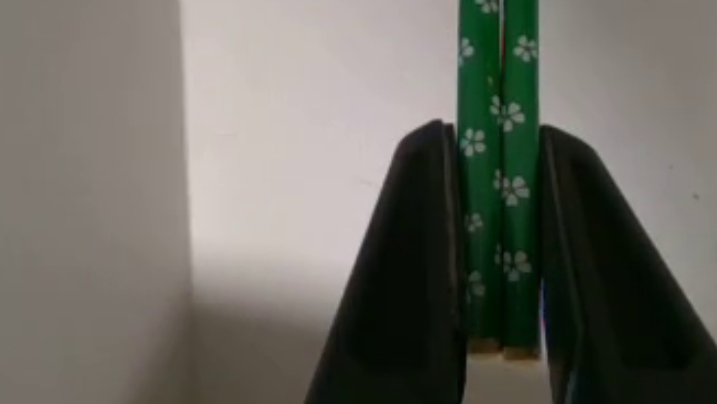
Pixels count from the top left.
the point at x=227, y=113 distance to camera ... 25 cm.
the point at x=5, y=115 distance to camera ... 17 cm.
camera range to the point at x=124, y=306 ... 24 cm.
